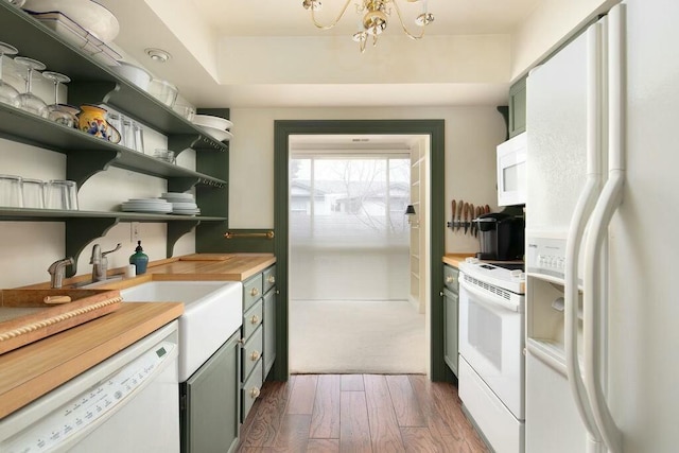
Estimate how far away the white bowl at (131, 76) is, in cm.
149.1
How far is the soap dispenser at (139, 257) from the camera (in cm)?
177.4
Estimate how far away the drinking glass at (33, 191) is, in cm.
113.3
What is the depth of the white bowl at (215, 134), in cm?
246.8
